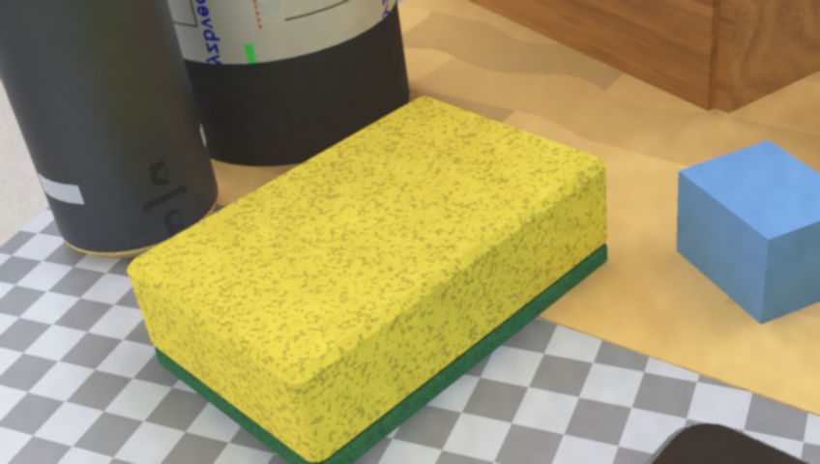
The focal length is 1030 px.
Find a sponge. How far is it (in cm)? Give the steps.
Position in the image: (371, 275)
Endpoints: (193, 389), (598, 159)
Size in the image = sqrt((598 - 193)^2 + (389 - 159)^2) = 466 px
Physical size ≈ 12.2 cm
Distance = focal length * physical size / size in the image = 1030 * 12.2 / 466 = 27.0 cm
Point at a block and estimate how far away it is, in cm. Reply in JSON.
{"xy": [753, 228], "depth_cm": 25.4}
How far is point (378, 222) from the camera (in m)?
0.264
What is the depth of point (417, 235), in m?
0.257
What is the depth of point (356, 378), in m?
0.232
